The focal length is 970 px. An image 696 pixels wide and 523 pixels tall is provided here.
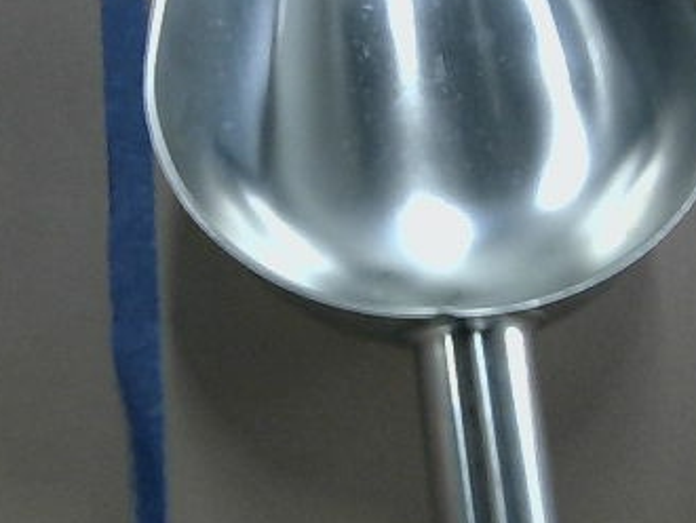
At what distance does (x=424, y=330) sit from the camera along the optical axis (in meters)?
0.186

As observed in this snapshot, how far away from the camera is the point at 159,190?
0.670 ft

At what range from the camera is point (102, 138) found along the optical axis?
0.677 ft

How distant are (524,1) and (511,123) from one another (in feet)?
0.091

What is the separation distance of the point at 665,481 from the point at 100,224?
12.4cm

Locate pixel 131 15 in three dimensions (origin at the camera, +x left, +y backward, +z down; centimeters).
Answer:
(4.7, -21.1, -5.3)

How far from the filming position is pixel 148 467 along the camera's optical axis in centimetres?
19.4

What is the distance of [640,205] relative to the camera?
186 millimetres

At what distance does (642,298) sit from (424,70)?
0.211 ft

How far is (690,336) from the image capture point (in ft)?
0.640

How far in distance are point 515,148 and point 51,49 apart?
0.332 feet

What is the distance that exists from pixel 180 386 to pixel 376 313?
0.043 metres

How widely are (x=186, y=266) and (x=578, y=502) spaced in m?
0.091

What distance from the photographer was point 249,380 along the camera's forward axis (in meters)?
0.196

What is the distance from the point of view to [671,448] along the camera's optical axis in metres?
0.191

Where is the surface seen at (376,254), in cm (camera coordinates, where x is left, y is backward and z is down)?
(-0.6, -19.0, -0.1)

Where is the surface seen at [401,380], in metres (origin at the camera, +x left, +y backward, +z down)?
(-0.011, -0.195, 0.024)

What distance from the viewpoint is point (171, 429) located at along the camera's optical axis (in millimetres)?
195
